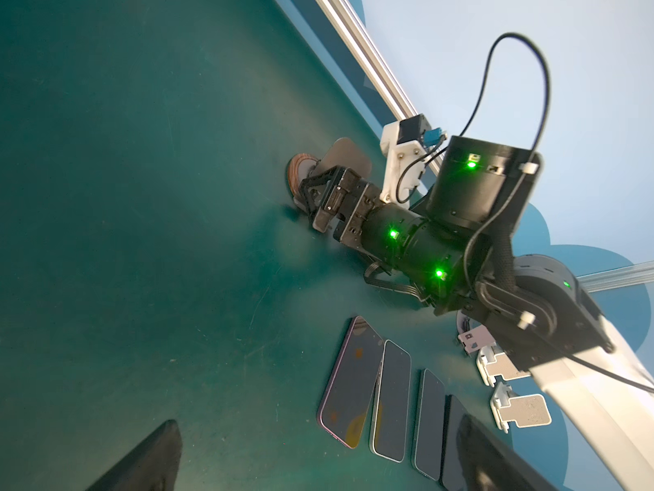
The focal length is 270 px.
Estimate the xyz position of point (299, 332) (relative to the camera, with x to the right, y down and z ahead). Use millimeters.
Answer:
(-32, 93, 308)

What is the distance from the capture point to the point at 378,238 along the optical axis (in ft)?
0.87

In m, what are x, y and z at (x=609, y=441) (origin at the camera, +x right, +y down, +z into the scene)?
(0.187, 0.121, 0.179)

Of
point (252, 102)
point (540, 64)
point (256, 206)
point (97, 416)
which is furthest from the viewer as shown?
point (540, 64)

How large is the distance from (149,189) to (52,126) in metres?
0.07

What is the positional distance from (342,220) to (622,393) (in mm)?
240

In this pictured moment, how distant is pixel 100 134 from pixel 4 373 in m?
0.17

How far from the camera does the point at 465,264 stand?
0.20 meters

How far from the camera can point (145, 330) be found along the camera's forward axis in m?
0.21

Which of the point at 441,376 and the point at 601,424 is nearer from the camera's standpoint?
the point at 601,424

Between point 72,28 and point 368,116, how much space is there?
44.4 centimetres

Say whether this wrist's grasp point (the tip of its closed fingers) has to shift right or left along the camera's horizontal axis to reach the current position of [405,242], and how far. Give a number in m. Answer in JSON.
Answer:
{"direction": "right", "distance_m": 0.071}

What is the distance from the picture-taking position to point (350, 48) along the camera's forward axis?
1.530ft

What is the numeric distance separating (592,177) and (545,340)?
0.57m

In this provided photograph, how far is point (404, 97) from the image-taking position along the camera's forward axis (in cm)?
50.7

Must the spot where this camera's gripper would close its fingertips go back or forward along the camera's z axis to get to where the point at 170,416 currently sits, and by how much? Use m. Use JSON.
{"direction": "forward", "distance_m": 0.111}

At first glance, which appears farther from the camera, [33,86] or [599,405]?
[33,86]

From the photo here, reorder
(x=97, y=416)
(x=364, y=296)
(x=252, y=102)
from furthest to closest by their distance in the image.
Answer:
(x=364, y=296), (x=252, y=102), (x=97, y=416)

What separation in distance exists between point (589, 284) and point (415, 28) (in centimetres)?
75.3

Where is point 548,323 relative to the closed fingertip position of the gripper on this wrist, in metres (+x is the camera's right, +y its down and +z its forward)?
(0.150, -0.007, 0.092)

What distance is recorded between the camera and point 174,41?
0.30 metres

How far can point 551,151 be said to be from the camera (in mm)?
554

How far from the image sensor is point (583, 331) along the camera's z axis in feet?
0.63

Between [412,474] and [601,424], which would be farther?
[412,474]

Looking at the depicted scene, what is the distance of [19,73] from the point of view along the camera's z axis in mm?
205

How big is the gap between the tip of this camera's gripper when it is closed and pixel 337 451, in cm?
26.1

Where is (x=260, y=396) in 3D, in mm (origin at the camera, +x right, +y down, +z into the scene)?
(-65, 137, 256)
